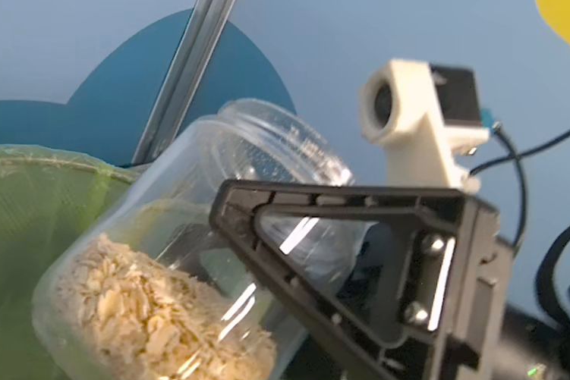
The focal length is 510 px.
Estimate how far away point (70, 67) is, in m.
0.546
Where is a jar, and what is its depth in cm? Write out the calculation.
Pixel: (155, 321)
Opposite edges: (126, 192), (295, 352)
Apparent span = sqrt((295 - 126)^2 + (352 - 192)^2) = 233 px
Actual span: about 7.5 cm
Distance from the camera = focal length * actual span / apparent span = 510 * 7.5 / 233 = 16.4 cm
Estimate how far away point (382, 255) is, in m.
0.167
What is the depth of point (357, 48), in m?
0.591
